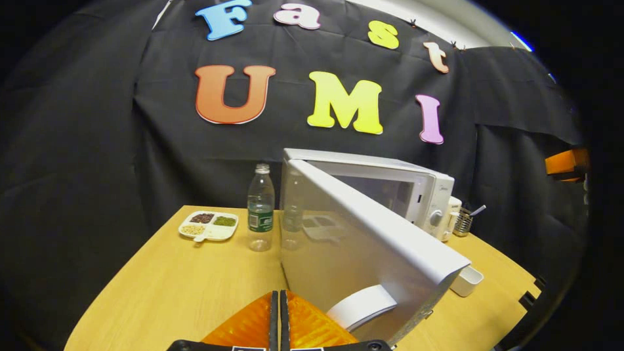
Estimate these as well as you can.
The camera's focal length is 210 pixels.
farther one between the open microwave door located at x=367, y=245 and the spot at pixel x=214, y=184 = spot at pixel x=214, y=184
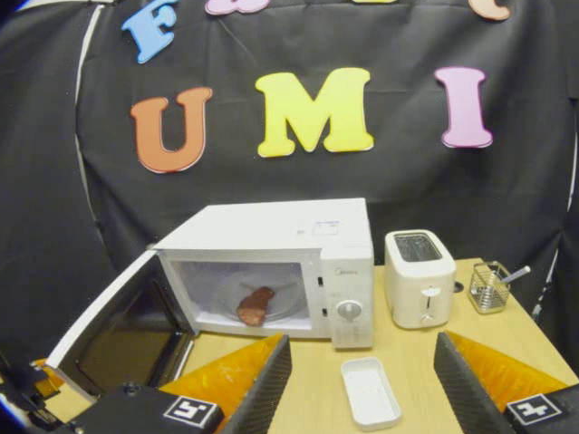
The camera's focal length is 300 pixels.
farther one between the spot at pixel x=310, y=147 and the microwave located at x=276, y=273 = spot at pixel x=310, y=147
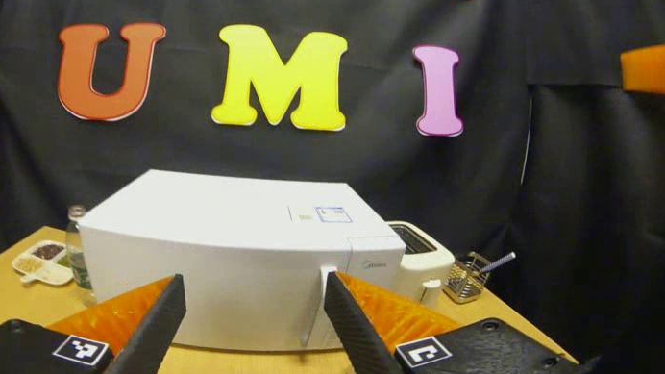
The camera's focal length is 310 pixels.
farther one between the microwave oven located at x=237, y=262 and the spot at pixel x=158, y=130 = spot at pixel x=158, y=130
